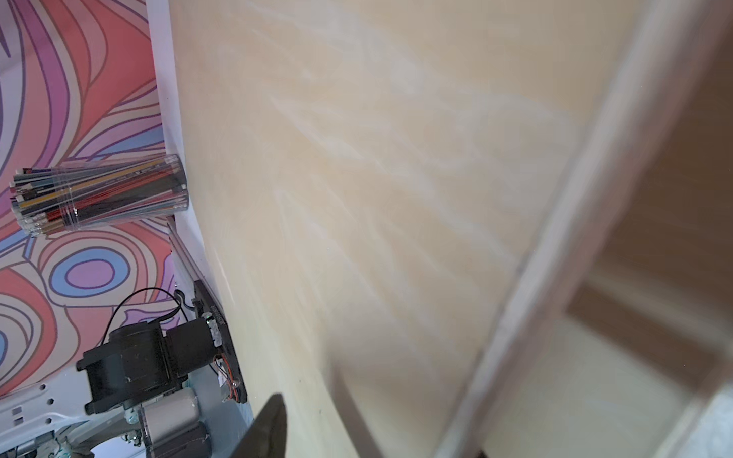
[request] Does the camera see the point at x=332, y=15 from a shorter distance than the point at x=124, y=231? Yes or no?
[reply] Yes.
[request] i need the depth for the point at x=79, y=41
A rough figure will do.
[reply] Approximately 50 centimeters.
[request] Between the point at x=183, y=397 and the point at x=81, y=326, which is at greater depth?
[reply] The point at x=183, y=397.
